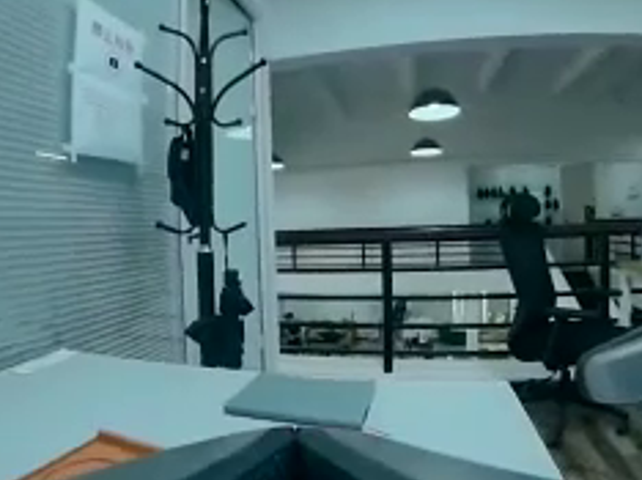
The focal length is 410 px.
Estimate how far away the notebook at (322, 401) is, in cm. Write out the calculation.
True span ≈ 22.4 cm
Edges: (235, 396), (372, 405)
Apparent span = √((372 − 235)² + (405 − 396)²) = 137 px
Depth = focal length × true span / apparent span = 410 × 22.4 / 137 = 67.0 cm
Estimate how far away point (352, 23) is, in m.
2.542
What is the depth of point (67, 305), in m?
1.006
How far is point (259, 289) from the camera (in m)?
2.472
